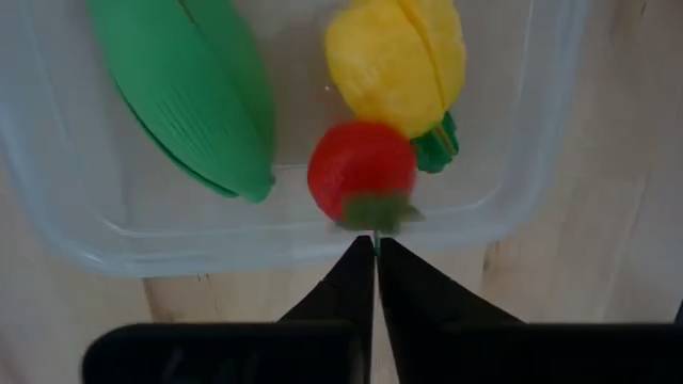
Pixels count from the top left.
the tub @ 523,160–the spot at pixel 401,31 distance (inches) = 4.4
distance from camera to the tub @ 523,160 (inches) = 7.1
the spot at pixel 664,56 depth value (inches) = 6.8
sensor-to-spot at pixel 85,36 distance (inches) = 5.3
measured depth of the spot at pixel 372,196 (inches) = 4.4
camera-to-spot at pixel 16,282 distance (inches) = 6.5
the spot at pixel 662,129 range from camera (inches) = 7.4
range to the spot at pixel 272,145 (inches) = 5.4
